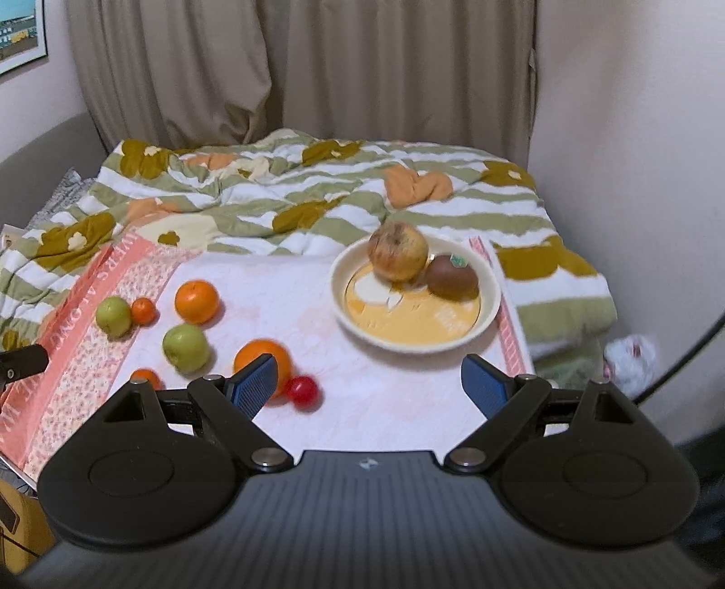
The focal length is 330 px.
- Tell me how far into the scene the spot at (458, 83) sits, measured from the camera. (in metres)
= 1.255
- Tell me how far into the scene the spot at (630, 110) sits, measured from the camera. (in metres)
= 0.590
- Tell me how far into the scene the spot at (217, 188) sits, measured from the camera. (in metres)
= 1.014
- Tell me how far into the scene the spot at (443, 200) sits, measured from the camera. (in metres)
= 0.964
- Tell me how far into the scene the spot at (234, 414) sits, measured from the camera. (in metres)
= 0.072
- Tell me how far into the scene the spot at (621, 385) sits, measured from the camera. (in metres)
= 0.591
